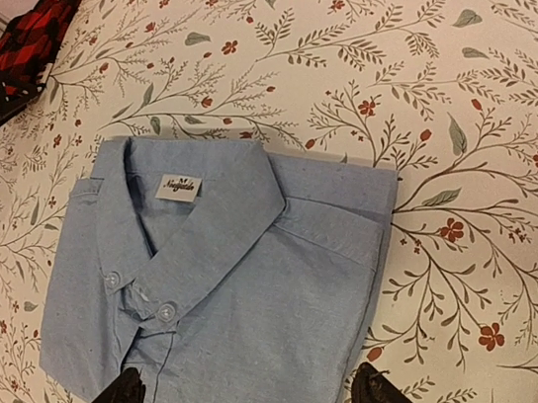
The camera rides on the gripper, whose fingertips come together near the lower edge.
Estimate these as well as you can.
Which direction and how far sideways to align the fingertips with the folded light blue collared shirt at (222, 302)?
1.4 cm left
Along the direction of approach, how far does the folded light blue collared shirt lie ahead of the tips?
10.4 cm
